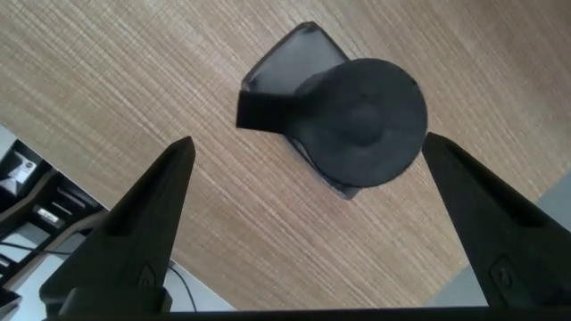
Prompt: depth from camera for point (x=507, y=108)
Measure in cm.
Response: 21.0 centimetres

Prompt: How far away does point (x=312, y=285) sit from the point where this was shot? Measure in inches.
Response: 8.8 inches

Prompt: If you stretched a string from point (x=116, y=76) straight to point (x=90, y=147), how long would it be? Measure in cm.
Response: 4.9 centimetres

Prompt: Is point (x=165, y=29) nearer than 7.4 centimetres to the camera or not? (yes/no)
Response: no

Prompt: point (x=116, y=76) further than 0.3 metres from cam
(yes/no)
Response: no

